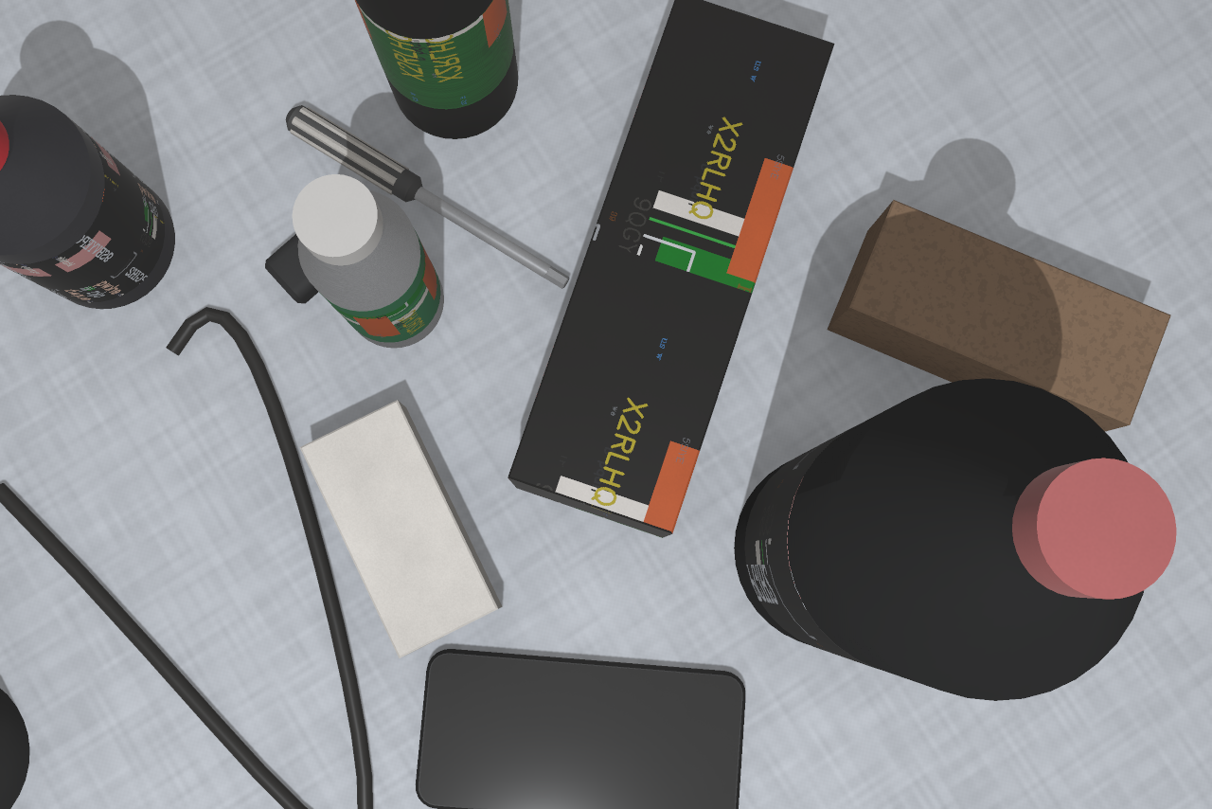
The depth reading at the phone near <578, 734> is 22.1 inches.
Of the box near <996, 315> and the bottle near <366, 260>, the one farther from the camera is the box.
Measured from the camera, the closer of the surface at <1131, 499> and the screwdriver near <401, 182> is the surface at <1131, 499>.
